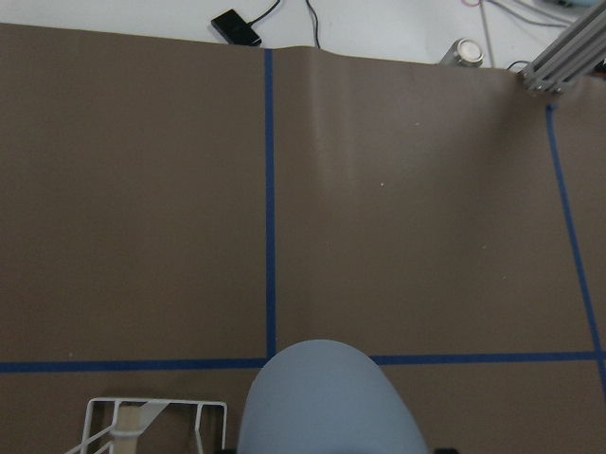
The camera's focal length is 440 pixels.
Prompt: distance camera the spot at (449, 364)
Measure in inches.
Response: 19.6 inches

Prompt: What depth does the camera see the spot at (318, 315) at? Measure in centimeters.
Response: 49.0 centimeters

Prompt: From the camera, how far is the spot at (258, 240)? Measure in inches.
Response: 19.8 inches

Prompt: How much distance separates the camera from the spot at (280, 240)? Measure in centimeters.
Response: 50.6 centimeters

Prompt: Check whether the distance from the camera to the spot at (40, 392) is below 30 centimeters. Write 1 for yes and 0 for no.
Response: 0

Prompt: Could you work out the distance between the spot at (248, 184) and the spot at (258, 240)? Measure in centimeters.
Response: 6.9 centimeters

